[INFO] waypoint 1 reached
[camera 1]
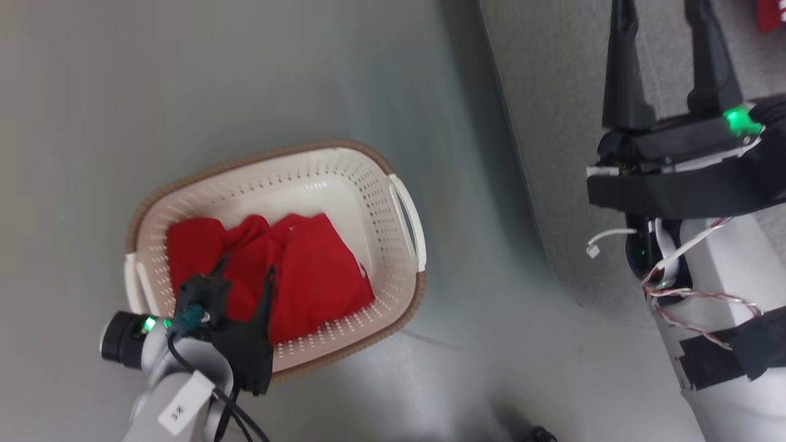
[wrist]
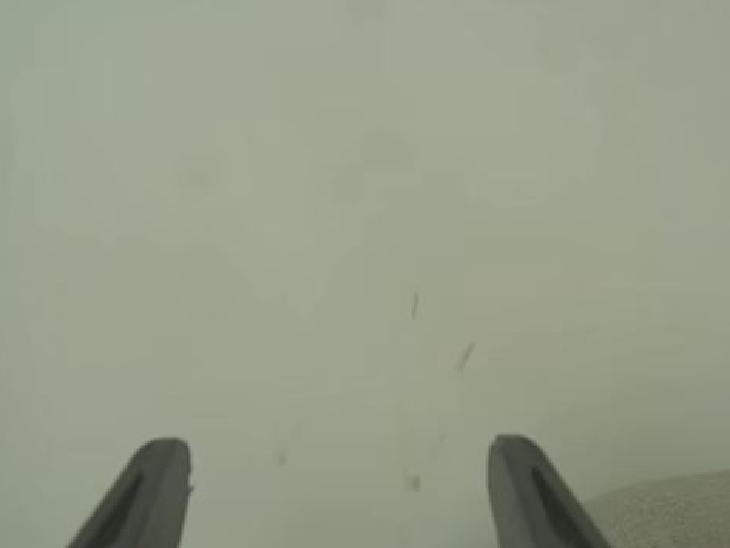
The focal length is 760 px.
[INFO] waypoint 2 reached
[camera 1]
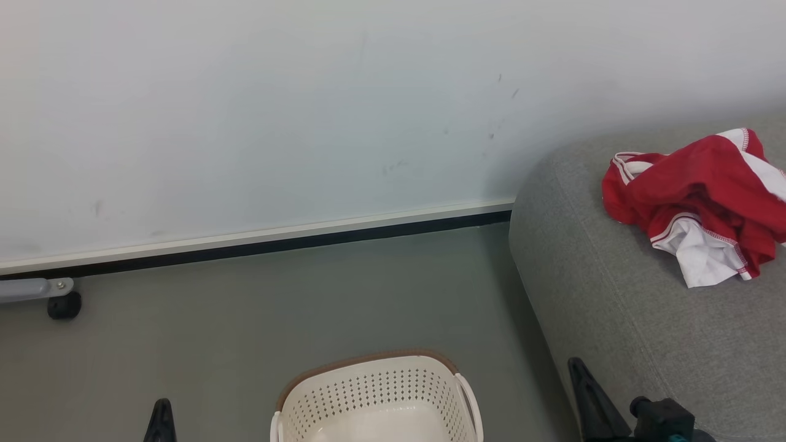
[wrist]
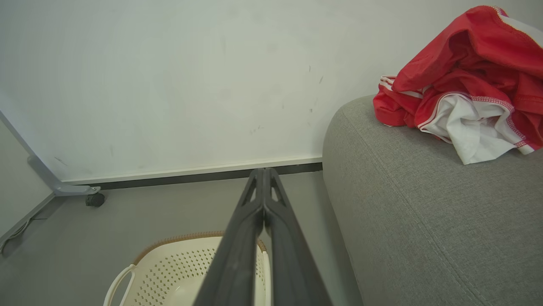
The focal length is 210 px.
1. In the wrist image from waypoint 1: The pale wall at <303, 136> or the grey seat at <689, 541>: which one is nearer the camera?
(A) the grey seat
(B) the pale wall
A
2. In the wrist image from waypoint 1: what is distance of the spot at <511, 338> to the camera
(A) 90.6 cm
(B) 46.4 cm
B
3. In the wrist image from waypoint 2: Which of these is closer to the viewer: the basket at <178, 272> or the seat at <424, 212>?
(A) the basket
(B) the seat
B
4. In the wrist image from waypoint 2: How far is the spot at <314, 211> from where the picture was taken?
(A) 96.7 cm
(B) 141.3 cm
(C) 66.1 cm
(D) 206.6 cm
C
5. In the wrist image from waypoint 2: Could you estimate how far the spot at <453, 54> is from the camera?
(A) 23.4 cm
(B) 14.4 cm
A
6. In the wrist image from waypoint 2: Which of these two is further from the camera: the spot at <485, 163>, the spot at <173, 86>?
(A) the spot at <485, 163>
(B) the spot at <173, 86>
B
